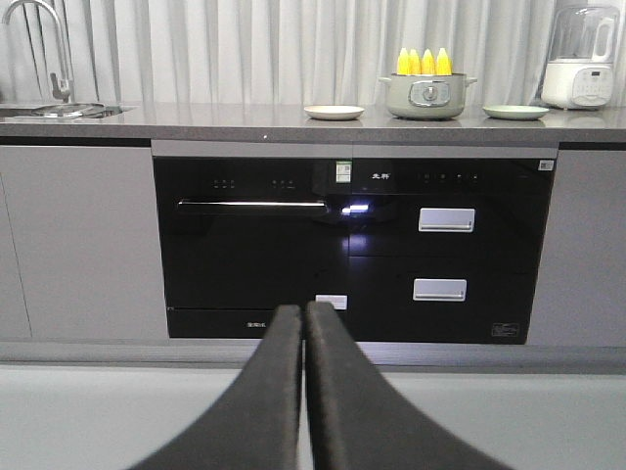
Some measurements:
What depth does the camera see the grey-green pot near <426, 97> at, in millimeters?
1568 mm
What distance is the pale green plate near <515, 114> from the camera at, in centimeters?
147.5 cm
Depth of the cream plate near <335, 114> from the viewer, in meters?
1.565 m
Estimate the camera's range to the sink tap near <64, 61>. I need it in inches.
72.9 in
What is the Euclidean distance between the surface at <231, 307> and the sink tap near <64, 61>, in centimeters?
114.7 cm
